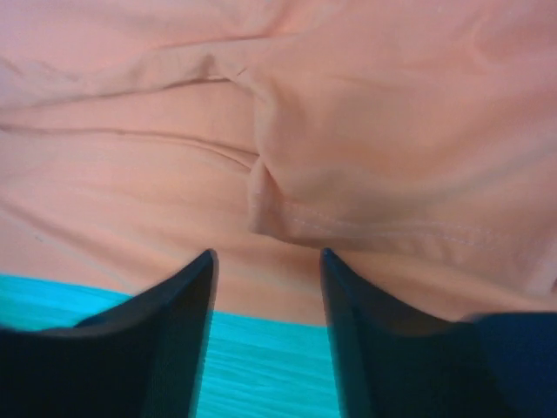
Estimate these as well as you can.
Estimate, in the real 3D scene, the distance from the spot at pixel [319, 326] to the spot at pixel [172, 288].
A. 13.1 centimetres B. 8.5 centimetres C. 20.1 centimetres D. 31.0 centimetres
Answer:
A
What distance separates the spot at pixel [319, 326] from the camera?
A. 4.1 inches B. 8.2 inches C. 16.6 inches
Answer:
B
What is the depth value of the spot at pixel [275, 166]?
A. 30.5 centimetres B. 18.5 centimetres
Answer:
B
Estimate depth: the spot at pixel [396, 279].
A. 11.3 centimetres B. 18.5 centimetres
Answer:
B
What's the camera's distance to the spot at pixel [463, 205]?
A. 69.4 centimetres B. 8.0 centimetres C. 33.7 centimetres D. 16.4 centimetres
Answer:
D
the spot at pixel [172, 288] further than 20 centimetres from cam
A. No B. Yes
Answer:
A
